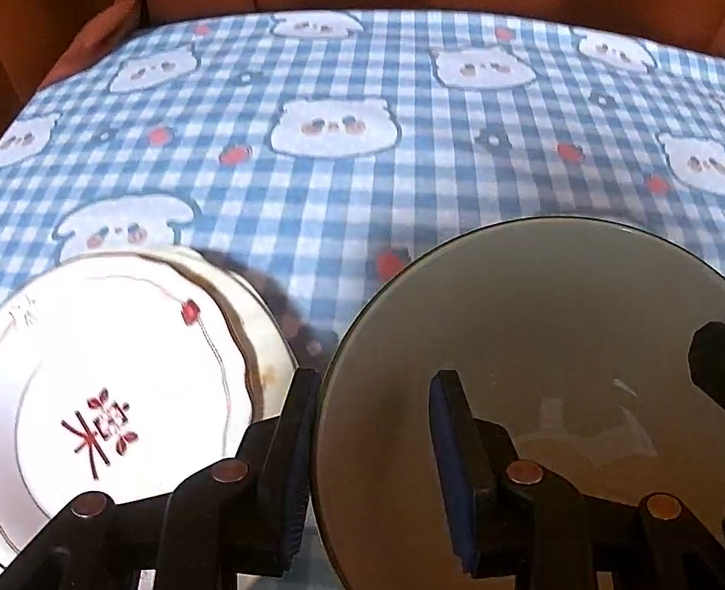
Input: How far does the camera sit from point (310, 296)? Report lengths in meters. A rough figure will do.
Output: approximately 0.28 meters
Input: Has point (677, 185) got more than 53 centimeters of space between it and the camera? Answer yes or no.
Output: no
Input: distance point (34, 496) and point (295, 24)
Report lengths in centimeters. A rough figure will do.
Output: approximately 49 centimeters
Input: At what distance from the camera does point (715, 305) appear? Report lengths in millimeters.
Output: approximately 104 millimeters
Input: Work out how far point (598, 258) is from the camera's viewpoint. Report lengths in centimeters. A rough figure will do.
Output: approximately 12 centimeters
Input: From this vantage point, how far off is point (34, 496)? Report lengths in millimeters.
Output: approximately 185 millimeters
